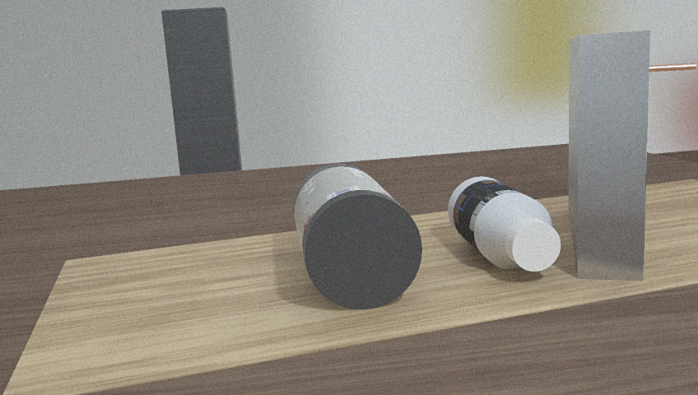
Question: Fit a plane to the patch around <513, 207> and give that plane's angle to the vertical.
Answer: Around 59°.

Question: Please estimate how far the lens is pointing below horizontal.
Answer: Around 11°.

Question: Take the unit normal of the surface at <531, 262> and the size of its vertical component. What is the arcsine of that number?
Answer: Around 0°.

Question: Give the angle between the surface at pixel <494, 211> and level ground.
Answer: Around 49°.

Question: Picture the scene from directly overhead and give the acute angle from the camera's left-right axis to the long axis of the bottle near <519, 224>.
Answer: Around 83°.

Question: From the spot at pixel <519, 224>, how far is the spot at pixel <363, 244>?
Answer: Around 99 mm.

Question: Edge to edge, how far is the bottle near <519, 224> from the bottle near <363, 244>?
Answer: Around 47 mm.

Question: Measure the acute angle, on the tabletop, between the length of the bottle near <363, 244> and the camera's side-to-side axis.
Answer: Around 82°.

